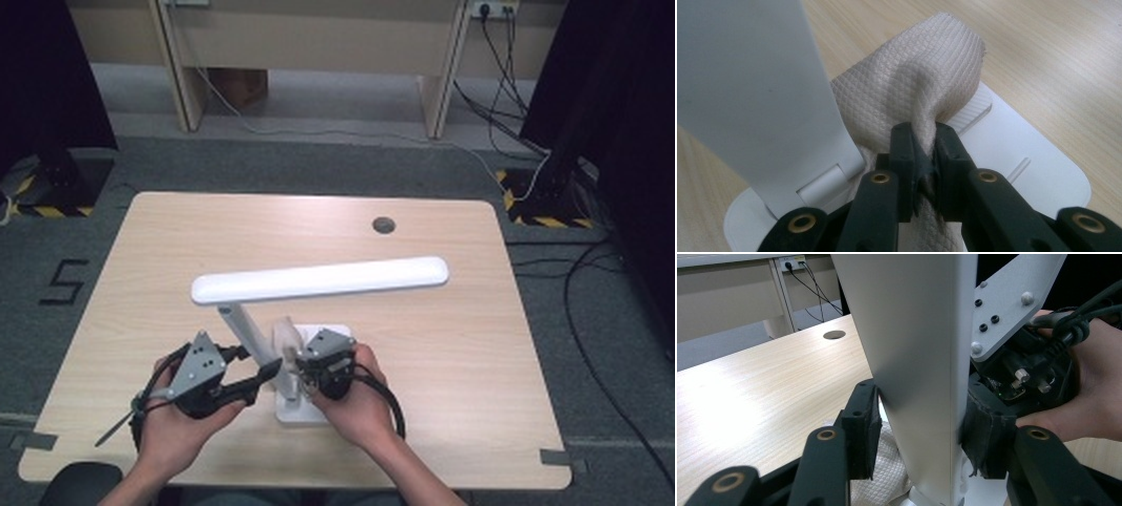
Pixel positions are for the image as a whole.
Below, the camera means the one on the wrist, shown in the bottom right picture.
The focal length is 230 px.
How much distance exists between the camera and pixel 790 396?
1.086ft

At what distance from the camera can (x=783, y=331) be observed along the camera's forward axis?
1.740m

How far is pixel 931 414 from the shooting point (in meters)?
0.082

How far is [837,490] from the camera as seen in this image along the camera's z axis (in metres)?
0.049

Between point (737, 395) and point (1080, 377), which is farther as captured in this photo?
point (737, 395)

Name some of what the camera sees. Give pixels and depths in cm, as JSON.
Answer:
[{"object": "stem", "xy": [913, 359], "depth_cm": 7.0}]

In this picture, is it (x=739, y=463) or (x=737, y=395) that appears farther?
(x=737, y=395)

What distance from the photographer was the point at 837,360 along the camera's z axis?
0.414m

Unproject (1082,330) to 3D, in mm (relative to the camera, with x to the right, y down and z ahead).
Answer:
(87, -23, 106)

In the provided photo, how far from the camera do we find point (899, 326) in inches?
2.51

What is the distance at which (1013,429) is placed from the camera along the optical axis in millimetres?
71

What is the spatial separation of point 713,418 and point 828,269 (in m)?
1.647

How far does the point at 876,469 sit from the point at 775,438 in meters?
0.138

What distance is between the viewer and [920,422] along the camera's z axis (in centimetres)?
9.0

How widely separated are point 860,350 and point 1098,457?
0.376 metres

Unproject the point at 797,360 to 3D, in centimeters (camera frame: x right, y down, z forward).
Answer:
(-18.6, -3.6, 41.8)

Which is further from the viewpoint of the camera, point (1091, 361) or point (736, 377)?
point (736, 377)

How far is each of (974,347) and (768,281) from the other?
5.524 ft
